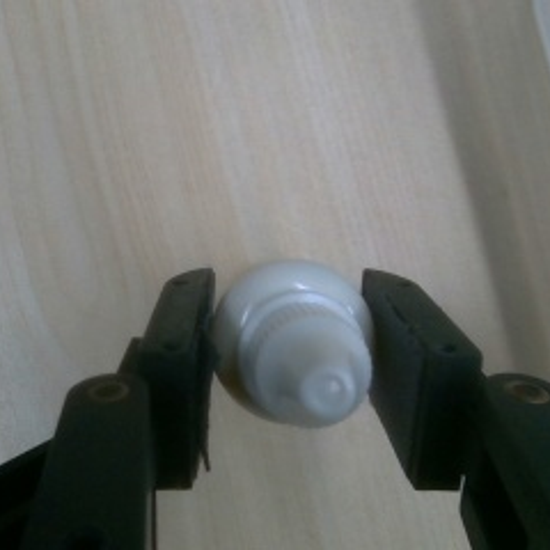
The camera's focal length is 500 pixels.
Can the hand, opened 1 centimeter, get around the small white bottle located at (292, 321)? Nope
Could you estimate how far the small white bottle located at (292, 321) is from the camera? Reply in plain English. Roughly 8.0 centimeters from the viewpoint.
